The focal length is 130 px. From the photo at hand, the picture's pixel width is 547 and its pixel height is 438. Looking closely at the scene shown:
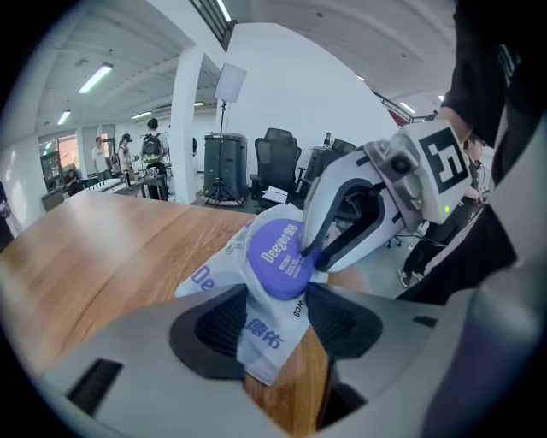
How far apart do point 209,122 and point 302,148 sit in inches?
146.24

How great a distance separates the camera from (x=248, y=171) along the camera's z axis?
218.8cm

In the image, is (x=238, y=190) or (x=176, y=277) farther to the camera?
(x=238, y=190)

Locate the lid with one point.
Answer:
(279, 253)

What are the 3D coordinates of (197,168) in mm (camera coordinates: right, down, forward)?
(-2953, -1969, 4291)

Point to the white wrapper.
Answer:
(266, 330)

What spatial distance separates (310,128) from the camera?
187.7 centimetres

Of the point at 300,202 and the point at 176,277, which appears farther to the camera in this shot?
the point at 300,202

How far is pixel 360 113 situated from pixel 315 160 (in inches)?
57.98

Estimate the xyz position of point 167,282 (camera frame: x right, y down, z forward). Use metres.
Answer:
(-0.114, 0.066, 0.104)

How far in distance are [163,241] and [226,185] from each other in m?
1.824

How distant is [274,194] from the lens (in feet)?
4.346

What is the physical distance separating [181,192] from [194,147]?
4.578 ft

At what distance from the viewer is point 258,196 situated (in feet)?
4.042

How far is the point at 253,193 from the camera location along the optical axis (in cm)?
129.6

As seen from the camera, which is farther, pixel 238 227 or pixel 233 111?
pixel 233 111

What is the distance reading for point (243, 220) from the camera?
0.757ft

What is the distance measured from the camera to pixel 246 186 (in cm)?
212.7

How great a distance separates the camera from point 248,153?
6.776ft
